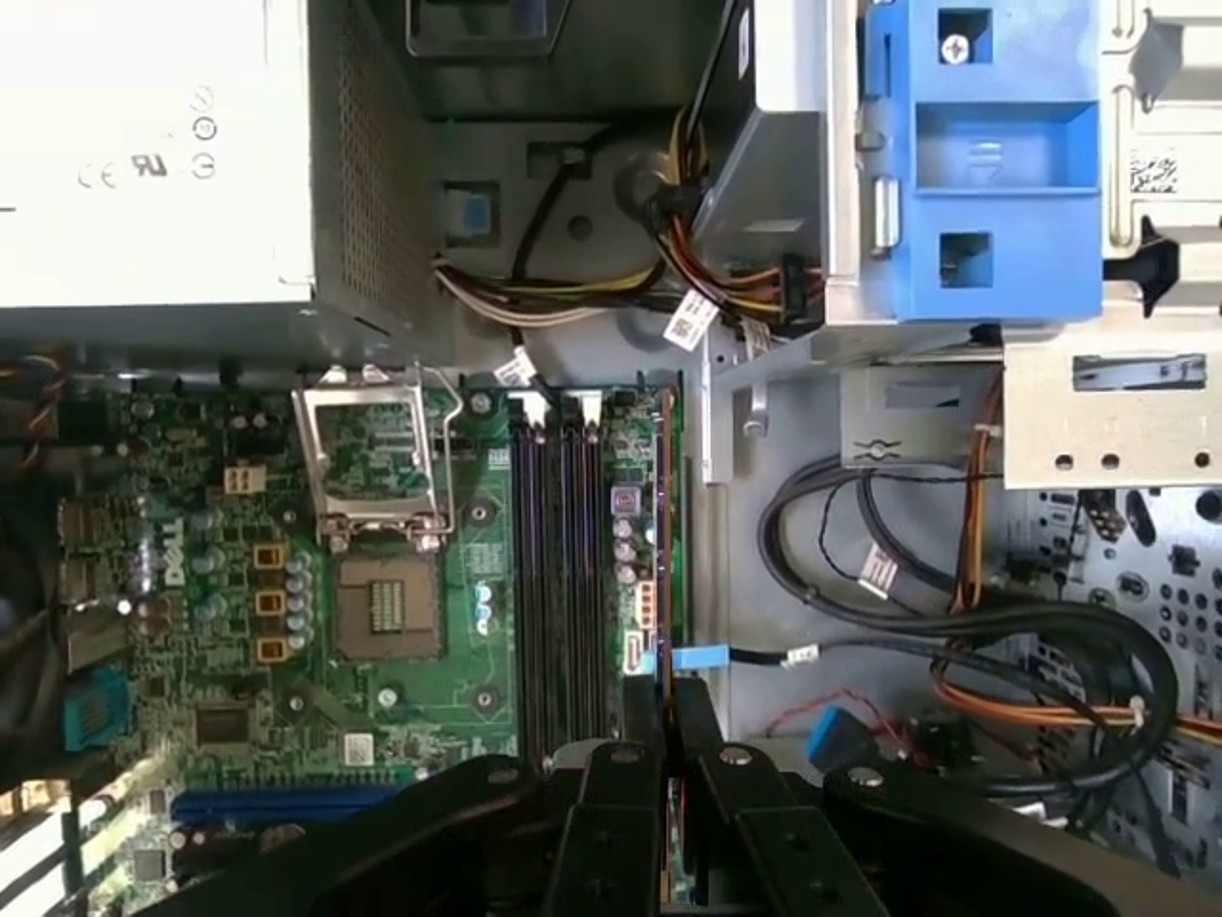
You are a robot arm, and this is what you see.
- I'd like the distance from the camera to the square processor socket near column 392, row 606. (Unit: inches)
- 11.8 in
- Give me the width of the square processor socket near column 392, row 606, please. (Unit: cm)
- 4.0 cm
